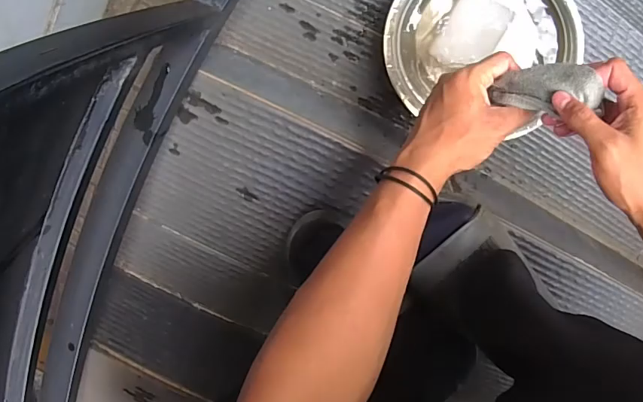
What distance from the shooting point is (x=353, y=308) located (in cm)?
31.0

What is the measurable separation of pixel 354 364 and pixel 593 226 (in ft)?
1.714

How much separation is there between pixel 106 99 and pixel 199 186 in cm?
24.0

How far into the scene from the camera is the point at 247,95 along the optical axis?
0.472 metres

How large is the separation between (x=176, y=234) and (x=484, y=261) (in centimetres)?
36.7

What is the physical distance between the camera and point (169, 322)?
1.857 feet

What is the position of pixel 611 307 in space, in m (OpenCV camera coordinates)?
(0.382, 0.141, 0.517)

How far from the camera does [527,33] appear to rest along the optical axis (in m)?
0.505

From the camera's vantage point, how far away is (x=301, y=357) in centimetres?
29.4

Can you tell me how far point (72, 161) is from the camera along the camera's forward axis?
290 millimetres

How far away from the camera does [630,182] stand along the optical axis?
27.3cm

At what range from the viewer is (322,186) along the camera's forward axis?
50.3 cm

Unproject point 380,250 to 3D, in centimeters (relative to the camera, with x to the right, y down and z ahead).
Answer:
(4.1, 3.5, 32.5)

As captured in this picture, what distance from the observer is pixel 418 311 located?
0.465 m

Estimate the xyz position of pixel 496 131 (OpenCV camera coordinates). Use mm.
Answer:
(134, -55, 341)

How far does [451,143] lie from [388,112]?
11.19 inches
